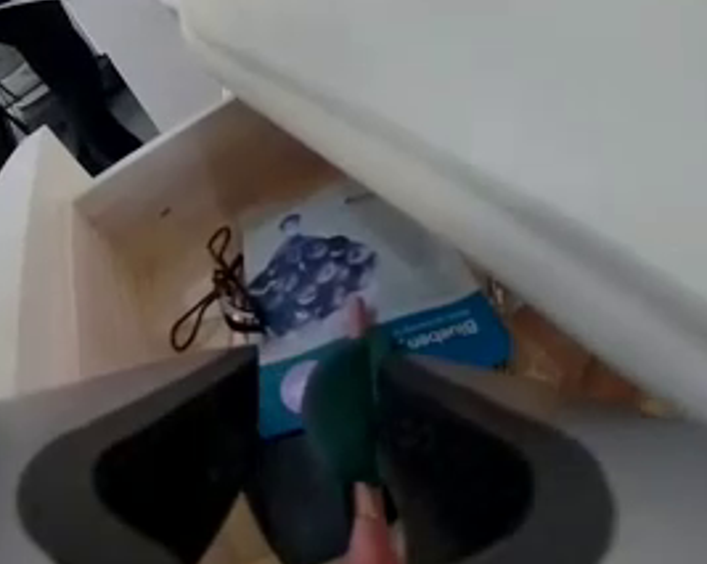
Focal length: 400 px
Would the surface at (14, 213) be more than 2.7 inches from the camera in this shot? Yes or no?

Yes.

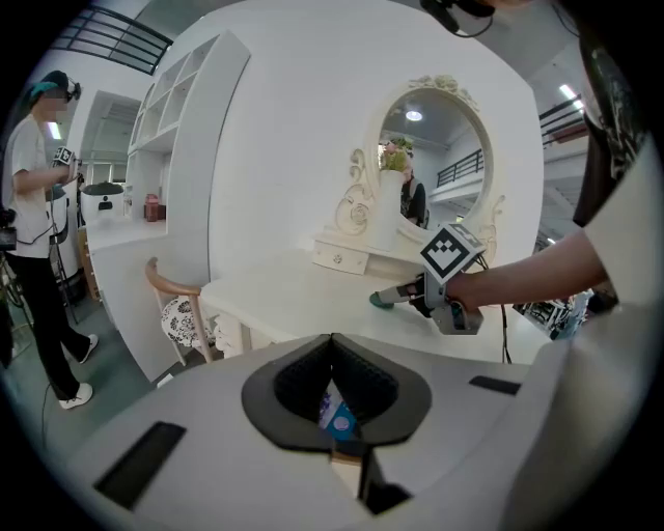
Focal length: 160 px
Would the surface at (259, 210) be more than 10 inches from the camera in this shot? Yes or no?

Yes.

